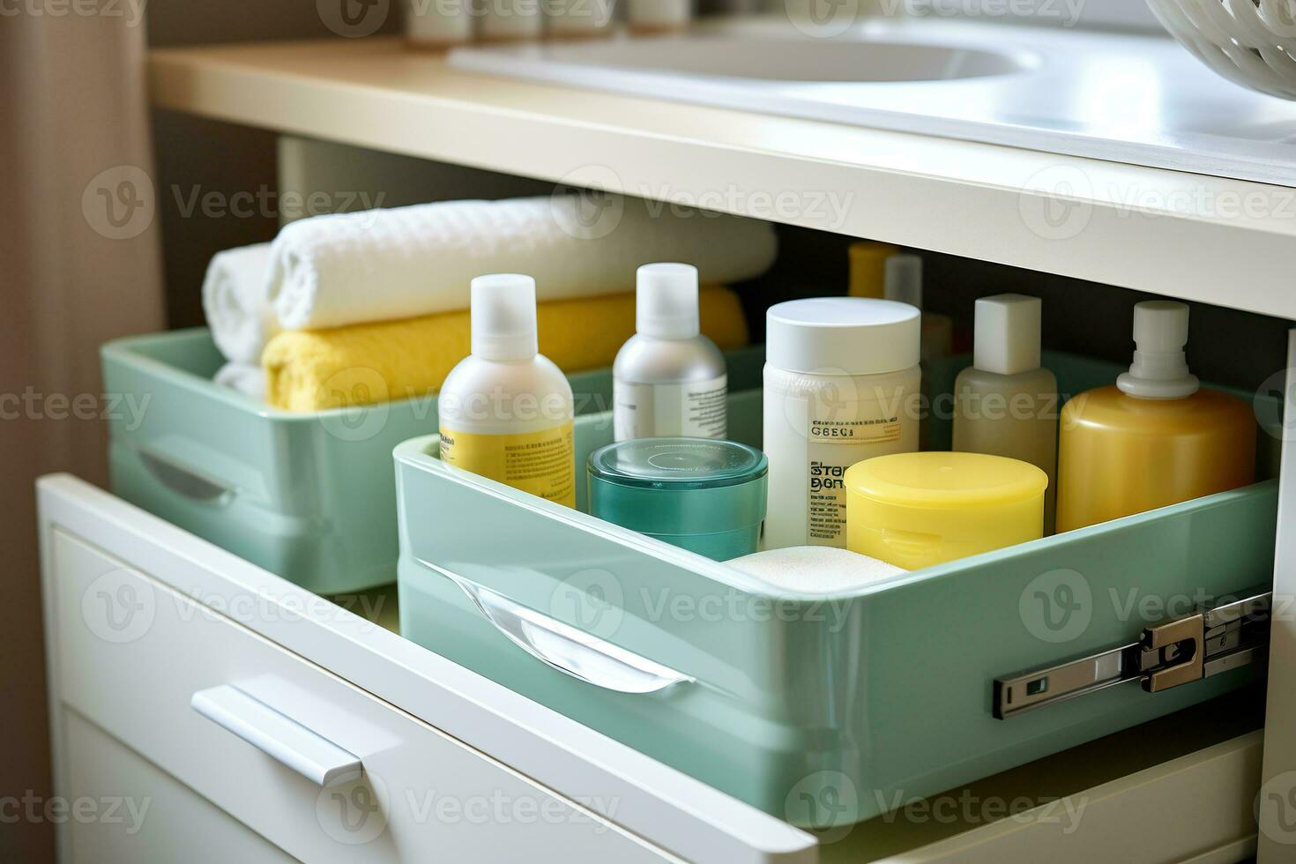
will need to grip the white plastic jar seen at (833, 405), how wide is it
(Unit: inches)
I'd put it at 2.6 in.
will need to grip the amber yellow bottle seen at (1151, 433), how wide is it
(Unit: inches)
I'd put it at 3.3 in.
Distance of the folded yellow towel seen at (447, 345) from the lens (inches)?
Maybe 44.0 in.
